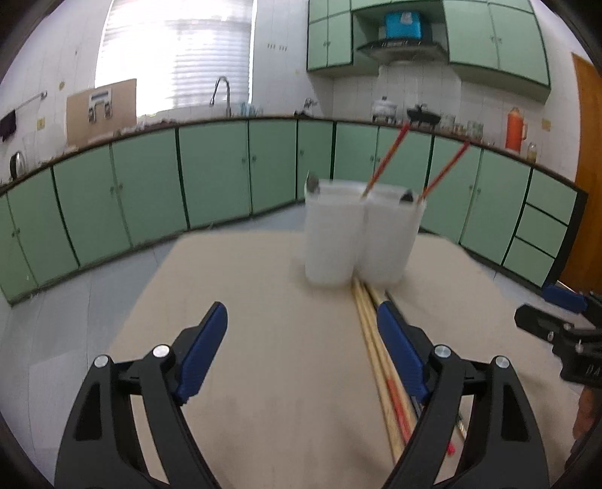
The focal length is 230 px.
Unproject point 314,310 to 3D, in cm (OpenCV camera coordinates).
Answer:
(1.4, 7.5, 26.8)

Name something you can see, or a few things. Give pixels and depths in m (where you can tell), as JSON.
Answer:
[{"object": "orange flask", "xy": [515, 130]}, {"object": "beige table", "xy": [271, 339], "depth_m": 0.228}, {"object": "red chopstick", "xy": [388, 158], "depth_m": 0.216}]

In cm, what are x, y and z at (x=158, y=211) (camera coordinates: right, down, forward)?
(-92.2, -22.7, 126.6)

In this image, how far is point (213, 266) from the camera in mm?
338

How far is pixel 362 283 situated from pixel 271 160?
1.549 metres

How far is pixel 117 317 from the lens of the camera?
31.12 inches

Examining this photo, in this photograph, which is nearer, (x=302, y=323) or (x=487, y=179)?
(x=302, y=323)

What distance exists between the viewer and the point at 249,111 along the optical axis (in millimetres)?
1856

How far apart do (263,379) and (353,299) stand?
0.151 m

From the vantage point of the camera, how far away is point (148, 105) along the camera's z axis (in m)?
1.278

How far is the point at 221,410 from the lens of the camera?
0.152 meters

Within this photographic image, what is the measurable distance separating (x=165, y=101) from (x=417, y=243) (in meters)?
2.015

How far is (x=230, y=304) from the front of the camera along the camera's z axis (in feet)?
0.886

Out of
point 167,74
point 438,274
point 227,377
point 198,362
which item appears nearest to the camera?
point 198,362

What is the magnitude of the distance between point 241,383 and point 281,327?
0.260 feet

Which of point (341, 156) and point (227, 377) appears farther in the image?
point (341, 156)

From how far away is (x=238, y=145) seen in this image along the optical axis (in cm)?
142.2

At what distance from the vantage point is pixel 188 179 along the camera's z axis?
51.80 inches
